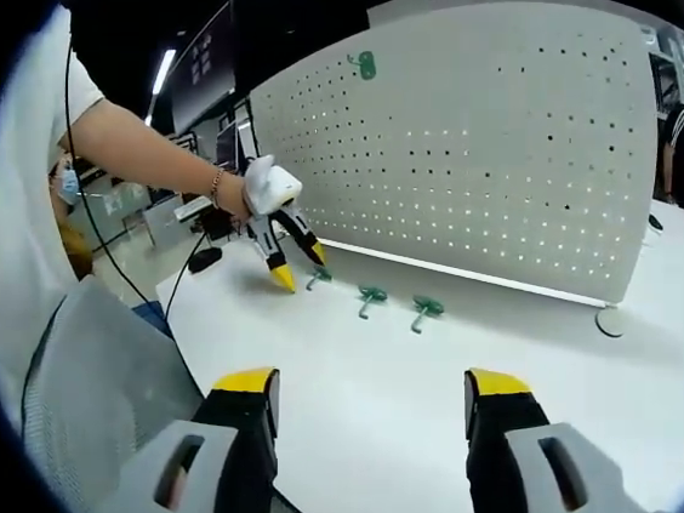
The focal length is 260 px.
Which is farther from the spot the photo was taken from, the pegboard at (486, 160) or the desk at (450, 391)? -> the pegboard
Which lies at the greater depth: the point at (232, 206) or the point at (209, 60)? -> the point at (209, 60)
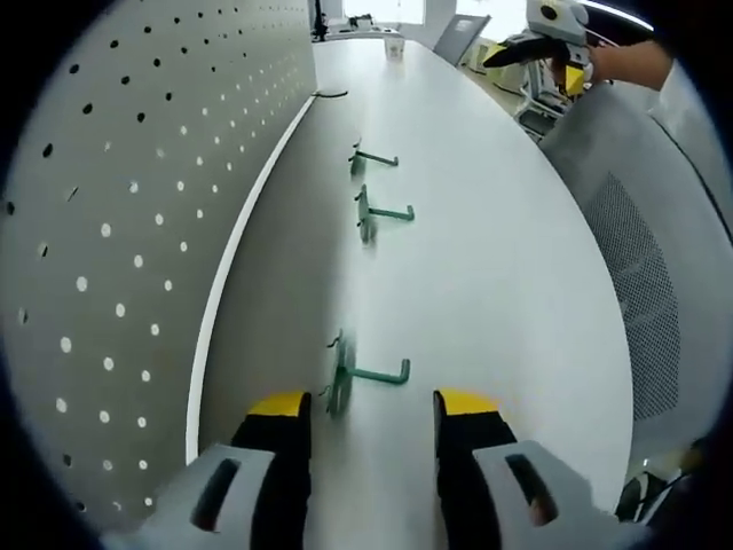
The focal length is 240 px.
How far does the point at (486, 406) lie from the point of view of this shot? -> 3.3 inches
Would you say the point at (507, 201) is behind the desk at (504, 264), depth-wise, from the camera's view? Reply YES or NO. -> YES
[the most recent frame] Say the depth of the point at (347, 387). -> 4.9 inches
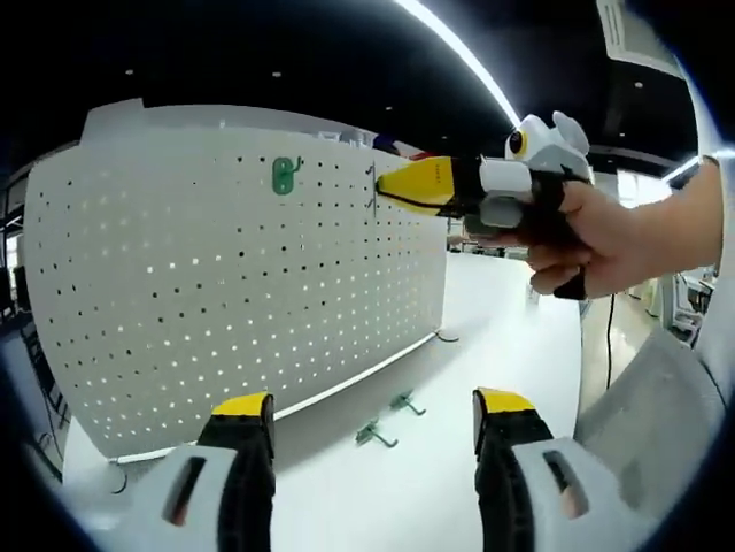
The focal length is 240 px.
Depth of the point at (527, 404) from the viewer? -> 3.1 inches
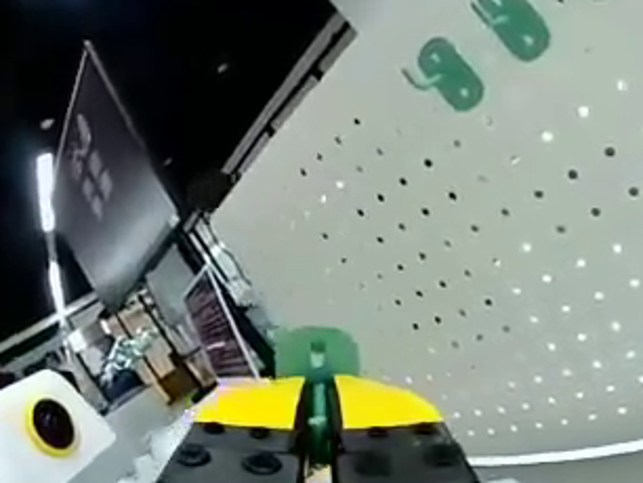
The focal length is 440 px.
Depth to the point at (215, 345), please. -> 37.1 inches
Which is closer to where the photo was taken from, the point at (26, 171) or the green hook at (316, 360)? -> the green hook at (316, 360)
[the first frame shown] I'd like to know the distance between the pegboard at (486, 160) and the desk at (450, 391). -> 10.1 inches
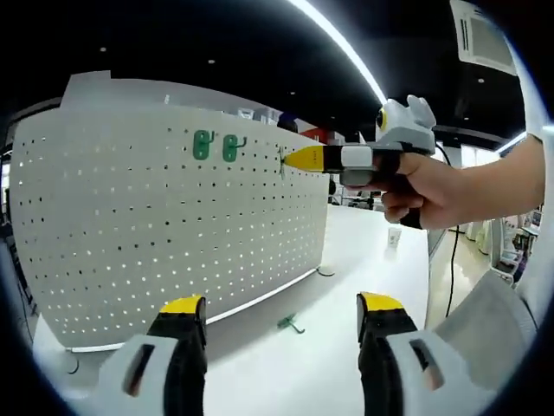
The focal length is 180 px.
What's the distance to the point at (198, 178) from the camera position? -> 9.7 inches
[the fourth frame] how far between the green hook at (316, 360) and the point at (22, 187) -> 148.9 inches
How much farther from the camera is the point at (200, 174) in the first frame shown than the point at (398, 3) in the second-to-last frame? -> 4.7 inches
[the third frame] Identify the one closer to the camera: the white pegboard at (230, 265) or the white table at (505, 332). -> the white pegboard
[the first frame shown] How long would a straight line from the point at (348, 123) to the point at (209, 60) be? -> 26.7 inches
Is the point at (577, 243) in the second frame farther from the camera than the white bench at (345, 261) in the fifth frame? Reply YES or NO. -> NO
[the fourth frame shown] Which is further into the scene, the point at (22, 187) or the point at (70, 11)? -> the point at (22, 187)
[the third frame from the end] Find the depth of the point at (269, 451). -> 3.0 inches
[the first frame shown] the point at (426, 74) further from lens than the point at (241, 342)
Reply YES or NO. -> NO
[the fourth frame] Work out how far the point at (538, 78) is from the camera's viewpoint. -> 7.9 inches
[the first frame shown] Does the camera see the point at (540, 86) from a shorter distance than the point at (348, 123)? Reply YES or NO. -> YES
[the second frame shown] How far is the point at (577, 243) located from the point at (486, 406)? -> 8.0 inches
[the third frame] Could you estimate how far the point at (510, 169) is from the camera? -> 4.6 inches
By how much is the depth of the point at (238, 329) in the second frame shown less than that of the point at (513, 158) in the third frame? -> 1.1 inches
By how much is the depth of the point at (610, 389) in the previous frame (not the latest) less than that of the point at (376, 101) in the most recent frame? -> 107.5 inches
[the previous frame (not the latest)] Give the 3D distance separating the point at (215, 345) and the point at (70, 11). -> 87.2 inches
